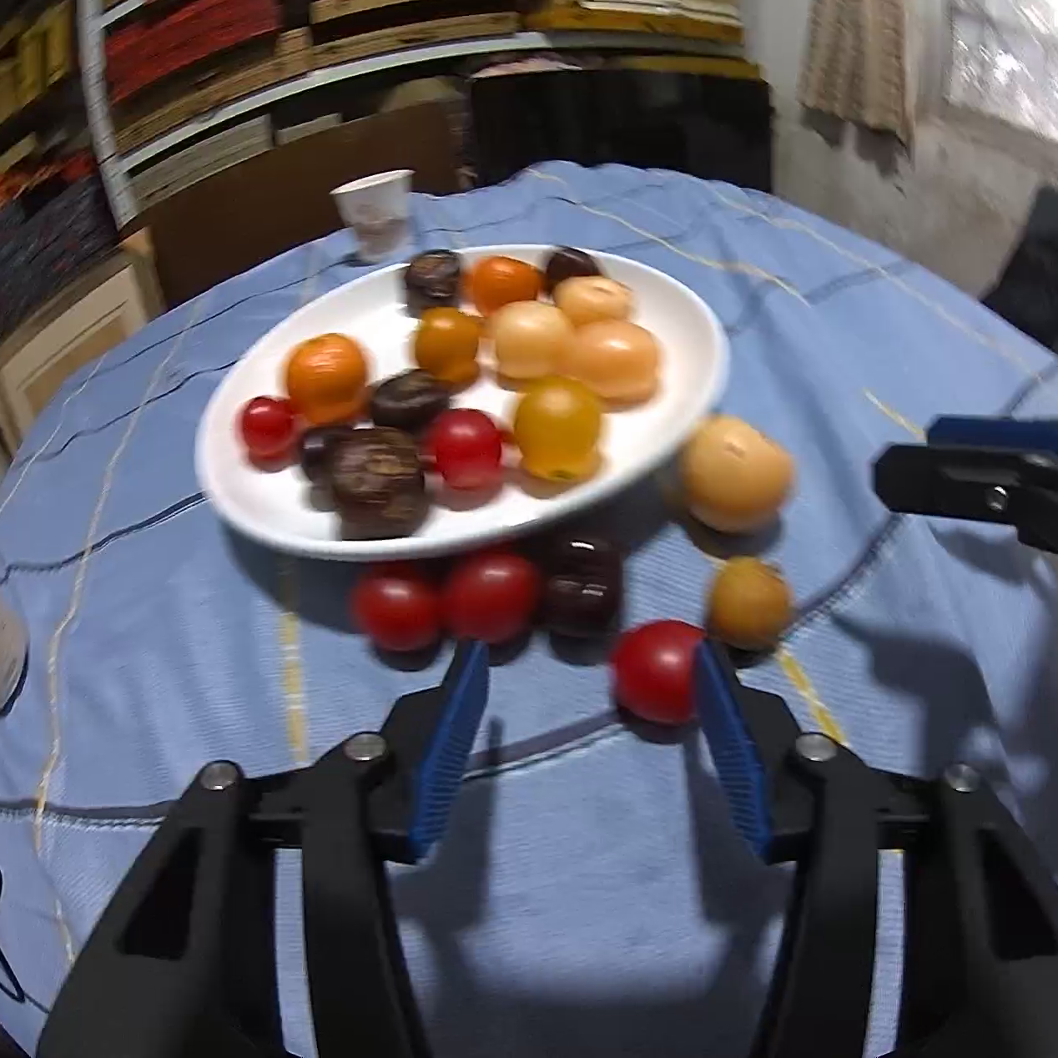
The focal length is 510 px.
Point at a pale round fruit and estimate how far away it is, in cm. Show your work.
Pixel: (734, 475)
Edges: (683, 447), (781, 510)
Span in the image = sqrt((781 - 683)^2 + (510 - 447)^2) = 117 px
True span: about 4.0 cm
Depth = focal length * true span / span in the image = 510 * 4.0 / 117 = 17.4 cm
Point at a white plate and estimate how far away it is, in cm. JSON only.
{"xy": [263, 491], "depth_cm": 18.7}
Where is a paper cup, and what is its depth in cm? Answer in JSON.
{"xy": [375, 212], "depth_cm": 38.1}
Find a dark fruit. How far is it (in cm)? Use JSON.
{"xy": [584, 583], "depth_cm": 14.6}
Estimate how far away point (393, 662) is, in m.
0.157
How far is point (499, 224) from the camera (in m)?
0.465
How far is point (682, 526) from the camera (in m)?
0.190
